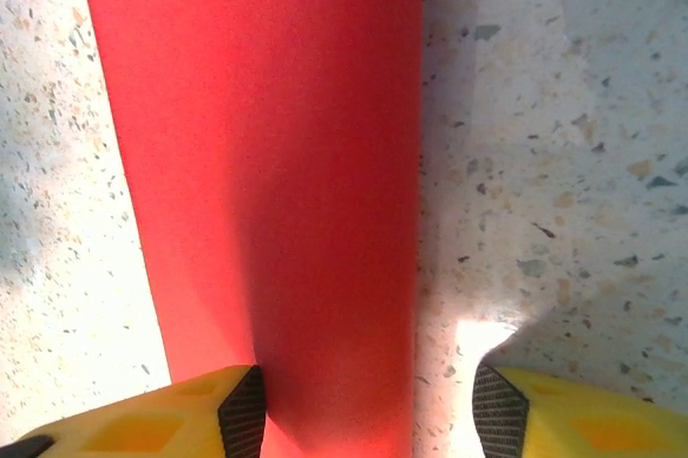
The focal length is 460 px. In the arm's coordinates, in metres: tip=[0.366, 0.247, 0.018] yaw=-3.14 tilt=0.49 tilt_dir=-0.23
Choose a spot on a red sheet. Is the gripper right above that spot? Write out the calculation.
Red sheet: pixel (261, 46)
Where the gripper would land: (375, 384)
Gap right in the image: about -0.020 m
Gap up in the image: about 0.064 m
Image right, in the arm's axes = (cos(yaw), sin(yaw)) = (cos(-3.14), sin(-3.14)) = (-1.000, -0.002)
Image up, in the arm's axes = (-sin(yaw), cos(yaw)) = (0.002, -1.000)
Move = gap right * image right + gap up * image up = -0.020 * (-1.000, -0.002) + 0.064 * (0.002, -1.000) = (0.020, -0.064) m
Target = tip + move = (0.366, 0.247) + (0.020, -0.064) = (0.386, 0.183) m
Length of the move = sqrt(0.020^2 + (-0.064)^2) = 0.067 m
Lined up (within 0.02 m)? 0.067 >= 0.02, so no
